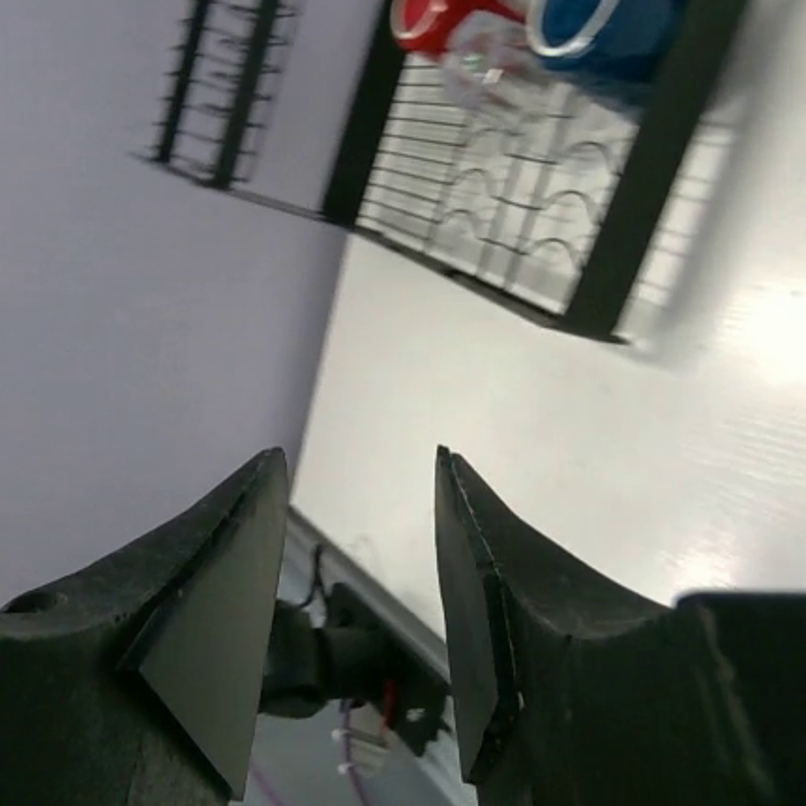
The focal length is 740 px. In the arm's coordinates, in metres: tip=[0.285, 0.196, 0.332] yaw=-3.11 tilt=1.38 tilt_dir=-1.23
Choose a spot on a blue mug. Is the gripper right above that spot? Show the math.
Blue mug: at (608, 4)
Where the gripper would land: right of the picture
Error right in the picture ≈ -0.075 m
Error up in the picture ≈ 0.293 m
Picture right, in the arm's axes = (cos(yaw), sin(yaw)) = (cos(-3.11), sin(-3.11)) = (-1.000, -0.032)
Picture up, in the arm's axes = (-sin(yaw), cos(yaw)) = (0.032, -1.000)
Move = error right × picture right + error up × picture up = -0.075 × (-1.000, -0.032) + 0.293 × (0.032, -1.000) = (0.084, -0.291) m
Goal = tip + move = (0.285, 0.196) + (0.084, -0.291) = (0.369, -0.095) m
Distance to move = √(0.084² + (-0.291)²) = 0.303 m
Lined up (within 0.02 m)? 0.303 ≥ 0.02, so no
